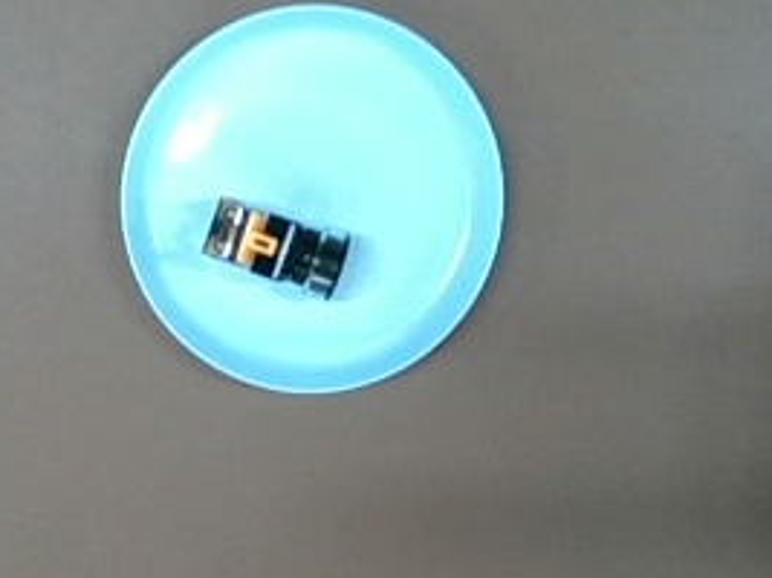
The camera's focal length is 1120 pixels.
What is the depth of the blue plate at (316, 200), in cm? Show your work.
True size ≈ 18.7 cm
Edge pixels: (312, 7), (312, 394)
Size in the image = 394 - 7 = 387 px
Distance = focal length × true size / size in the image = 1120 × 18.7 / 387 = 54.1 cm
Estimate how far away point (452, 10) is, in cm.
54.4
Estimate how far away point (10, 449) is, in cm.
59.8
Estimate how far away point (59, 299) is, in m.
0.581
